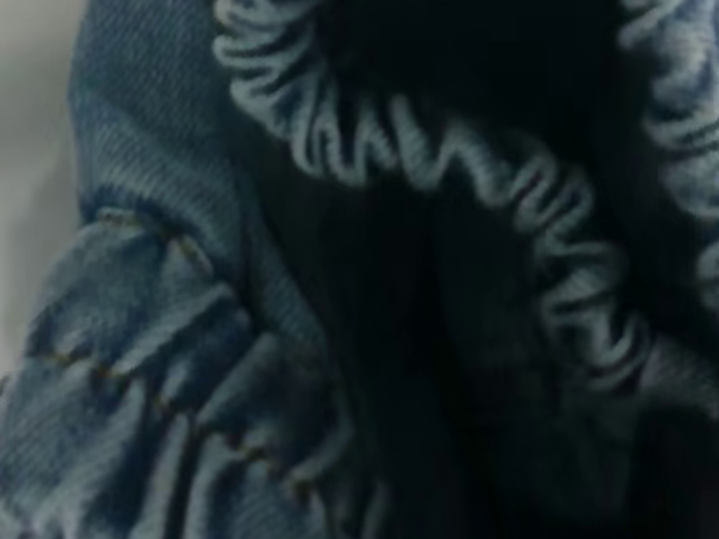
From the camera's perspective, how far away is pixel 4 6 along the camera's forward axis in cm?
18.1

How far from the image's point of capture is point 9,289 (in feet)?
0.601

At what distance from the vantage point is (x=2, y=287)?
0.599ft

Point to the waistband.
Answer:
(462,151)

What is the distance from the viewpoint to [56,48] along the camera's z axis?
0.186 metres
